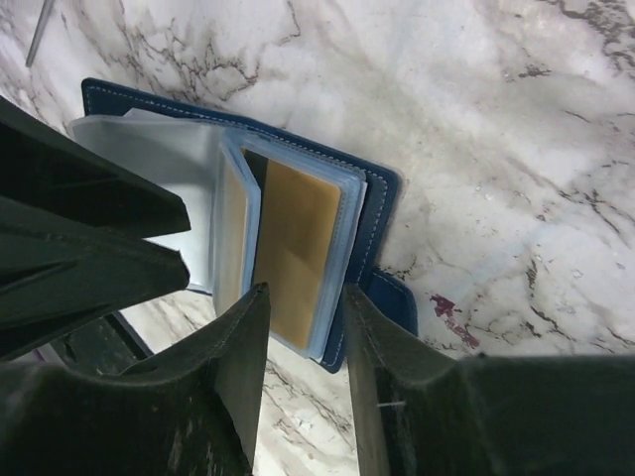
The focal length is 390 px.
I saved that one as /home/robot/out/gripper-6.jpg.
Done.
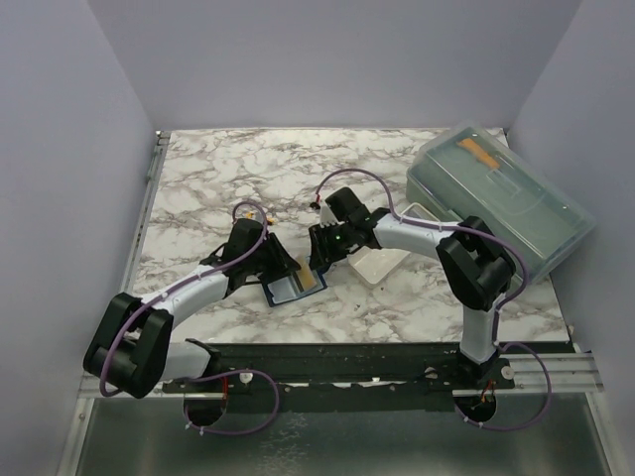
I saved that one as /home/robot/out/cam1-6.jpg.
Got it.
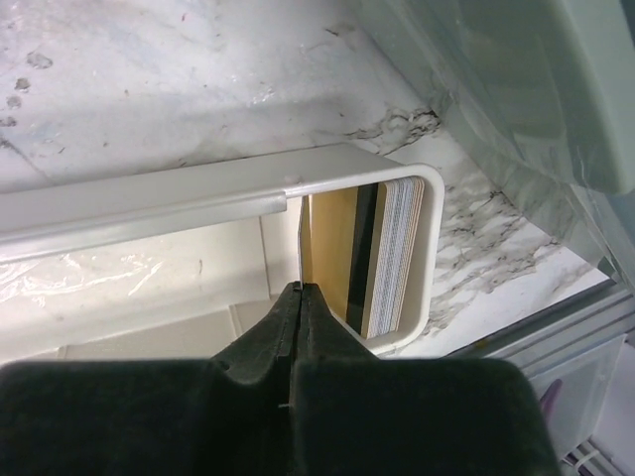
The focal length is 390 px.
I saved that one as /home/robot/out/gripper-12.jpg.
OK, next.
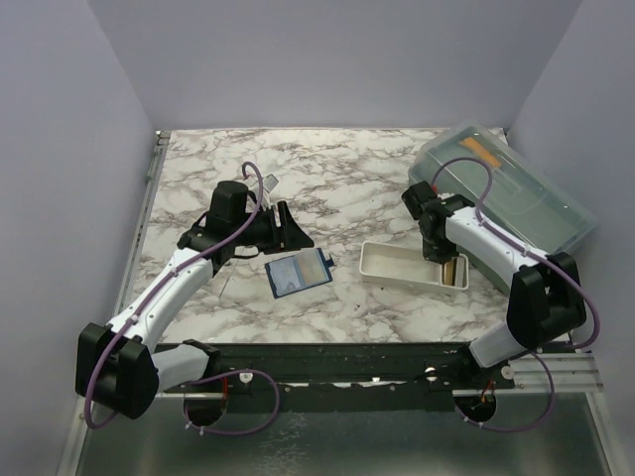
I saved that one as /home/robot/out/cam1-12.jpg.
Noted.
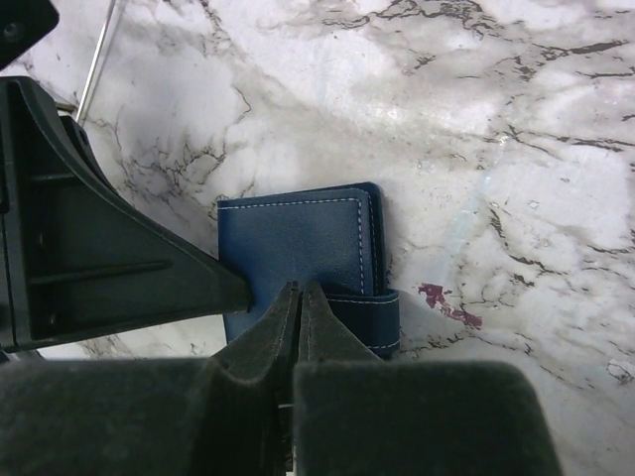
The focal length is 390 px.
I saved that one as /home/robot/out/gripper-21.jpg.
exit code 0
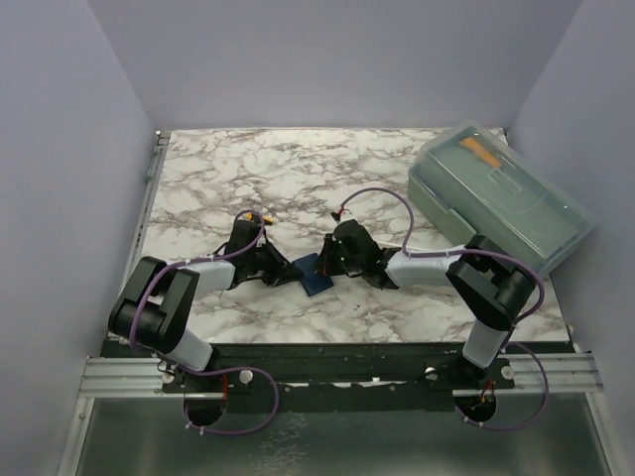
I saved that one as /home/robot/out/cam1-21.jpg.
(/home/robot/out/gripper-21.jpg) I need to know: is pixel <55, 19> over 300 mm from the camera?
no
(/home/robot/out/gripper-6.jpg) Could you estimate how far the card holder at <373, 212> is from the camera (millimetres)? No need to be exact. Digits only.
150
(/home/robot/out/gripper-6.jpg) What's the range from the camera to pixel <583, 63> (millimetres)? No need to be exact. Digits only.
105
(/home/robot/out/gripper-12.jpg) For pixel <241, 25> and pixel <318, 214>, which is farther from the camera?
pixel <318, 214>
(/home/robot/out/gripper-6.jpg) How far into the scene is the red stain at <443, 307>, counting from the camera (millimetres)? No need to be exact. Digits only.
152
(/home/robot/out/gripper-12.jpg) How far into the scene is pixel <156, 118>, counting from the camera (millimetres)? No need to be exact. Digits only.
170
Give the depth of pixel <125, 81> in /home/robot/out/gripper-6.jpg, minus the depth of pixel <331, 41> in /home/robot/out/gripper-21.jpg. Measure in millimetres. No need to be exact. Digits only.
48
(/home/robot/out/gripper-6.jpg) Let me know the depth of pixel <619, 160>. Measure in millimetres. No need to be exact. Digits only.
108
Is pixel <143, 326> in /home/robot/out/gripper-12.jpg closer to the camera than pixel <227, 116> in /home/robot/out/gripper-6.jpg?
no
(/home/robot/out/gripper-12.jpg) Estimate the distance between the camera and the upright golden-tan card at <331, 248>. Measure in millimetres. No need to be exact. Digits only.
206
